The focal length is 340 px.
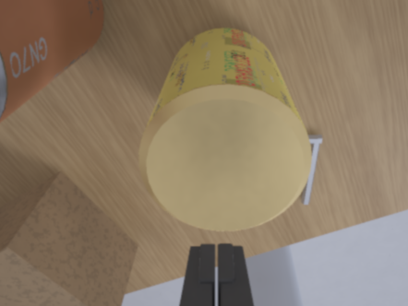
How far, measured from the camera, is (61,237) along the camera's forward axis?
0.246 metres

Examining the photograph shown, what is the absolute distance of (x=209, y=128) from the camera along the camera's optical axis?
13.2 centimetres

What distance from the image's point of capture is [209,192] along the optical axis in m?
0.148

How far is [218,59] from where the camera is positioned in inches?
6.14

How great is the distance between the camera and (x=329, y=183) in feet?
0.902

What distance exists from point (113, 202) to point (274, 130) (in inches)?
7.92

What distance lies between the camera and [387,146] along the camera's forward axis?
0.255 metres

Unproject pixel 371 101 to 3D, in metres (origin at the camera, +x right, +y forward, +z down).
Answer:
(0.118, 0.238, -0.036)

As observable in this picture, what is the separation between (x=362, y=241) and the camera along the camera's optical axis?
151.2 centimetres

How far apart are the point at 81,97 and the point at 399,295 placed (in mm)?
1997

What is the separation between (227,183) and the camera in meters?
0.145

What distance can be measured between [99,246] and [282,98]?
206 mm

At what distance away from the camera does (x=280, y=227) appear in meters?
0.301

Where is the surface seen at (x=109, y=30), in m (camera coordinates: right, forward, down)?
(-0.059, 0.223, -0.077)

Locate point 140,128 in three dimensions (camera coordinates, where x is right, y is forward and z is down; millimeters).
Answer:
(-47, 257, -18)
